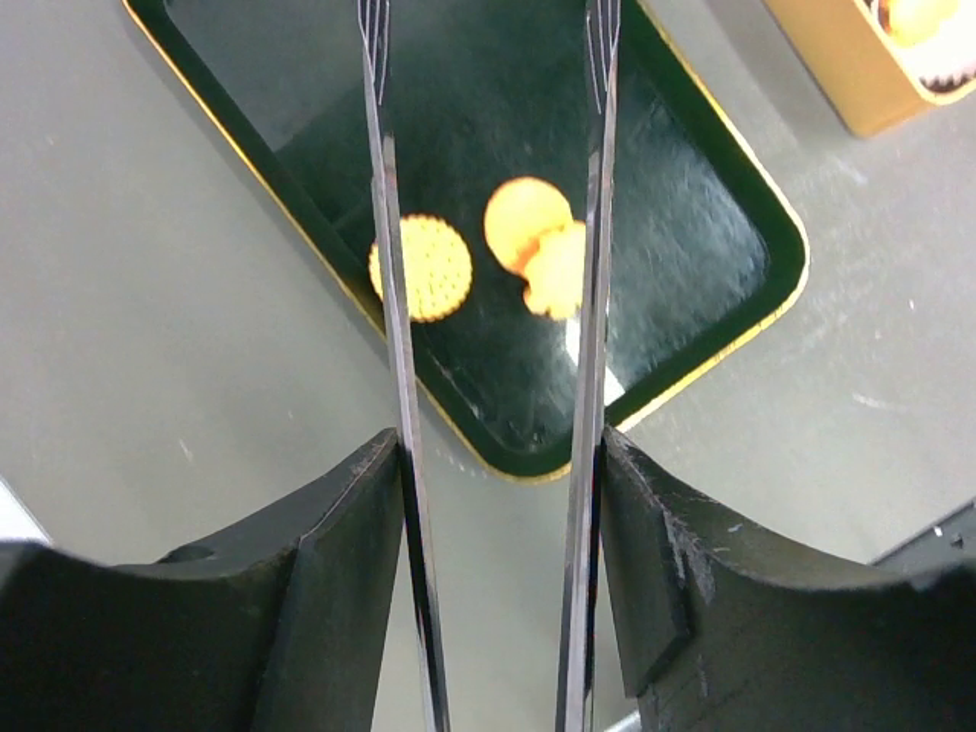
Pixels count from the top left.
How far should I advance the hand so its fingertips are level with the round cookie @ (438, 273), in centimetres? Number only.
13.1
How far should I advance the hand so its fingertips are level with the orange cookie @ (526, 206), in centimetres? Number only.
15.3
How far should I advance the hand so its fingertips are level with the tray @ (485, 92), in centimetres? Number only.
19.9
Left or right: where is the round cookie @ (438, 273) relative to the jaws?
left
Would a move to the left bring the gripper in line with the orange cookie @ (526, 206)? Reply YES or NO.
NO
